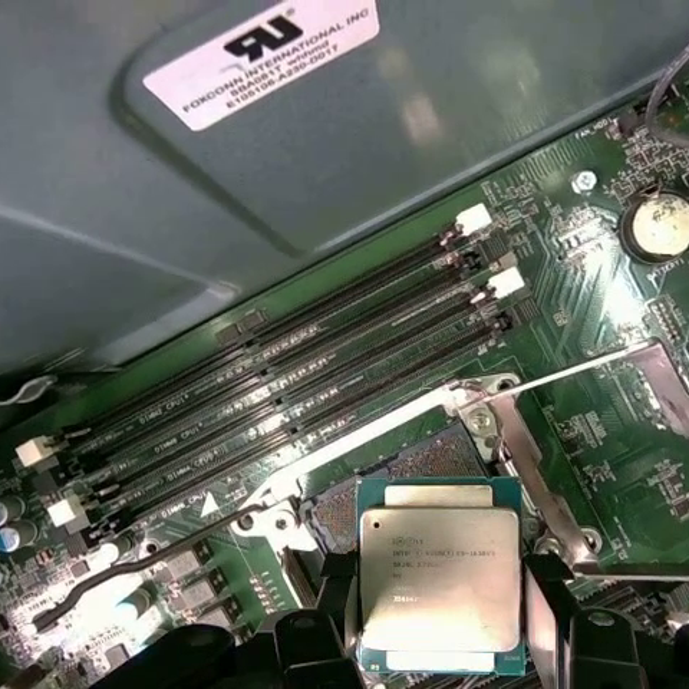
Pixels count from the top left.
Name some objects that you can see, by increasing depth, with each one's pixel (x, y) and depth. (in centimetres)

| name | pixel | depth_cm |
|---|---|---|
| metal screw | [480, 421] | 17.5 |
| cylindrical capacitor | [128, 610] | 17.7 |
| cylindrical capacitor | [109, 553] | 17.8 |
| metal screw | [584, 181] | 18.2 |
| black RAM slot | [162, 495] | 18.4 |
| black cable | [43, 620] | 18.4 |

